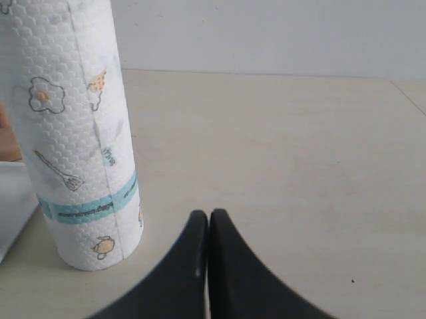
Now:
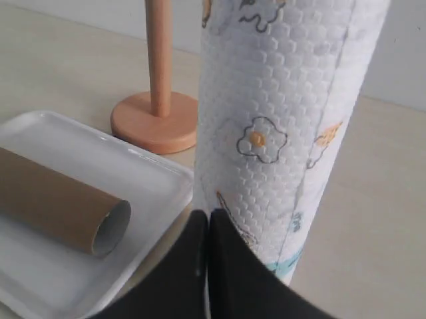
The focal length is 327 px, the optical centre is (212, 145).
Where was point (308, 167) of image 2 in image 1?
[93, 109]
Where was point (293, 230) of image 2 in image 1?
[110, 164]
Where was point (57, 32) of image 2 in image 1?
out of view
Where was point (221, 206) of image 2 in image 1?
[42, 161]
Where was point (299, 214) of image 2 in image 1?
[106, 149]
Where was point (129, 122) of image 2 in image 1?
out of view
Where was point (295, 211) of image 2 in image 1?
[101, 147]
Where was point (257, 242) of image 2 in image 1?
[84, 181]
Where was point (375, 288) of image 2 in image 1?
[212, 203]
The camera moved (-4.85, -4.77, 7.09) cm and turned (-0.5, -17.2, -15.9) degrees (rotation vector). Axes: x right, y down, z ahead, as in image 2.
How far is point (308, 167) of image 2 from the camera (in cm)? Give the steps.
In image 1: (93, 109)
Lens distortion: small
With the camera's turn undone = (93, 109) rotated by (0.5, 17.2, 15.9) degrees = (209, 92)
Parallax in x = 209 - 308 = -99 px
Pixels from centre = 209 - 212 = -3 px
Depth = (focal length * move right - pixels from centre * move ahead) / parallax = (327 * (-4.85) - (-3) * 7.09) / (-99) = (-1585.95 - (-21.27)) / (-99) = -1564.68 / (-99) = 15.8 cm
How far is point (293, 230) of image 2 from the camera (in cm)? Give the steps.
In image 1: (110, 164)
Lens distortion: small
With the camera's turn undone = (110, 164) rotated by (0.5, 17.2, 15.9) degrees = (209, 146)
Parallax in x = 209 - 293 = -84 px
Pixels from centre = 209 - 212 = -3 px
Depth = (focal length * move right - pixels from centre * move ahead) / parallax = (327 * (-4.85) - (-3) * 7.09) / (-84) = (-1585.95 - (-21.27)) / (-84) = -1564.68 / (-84) = 18.6 cm
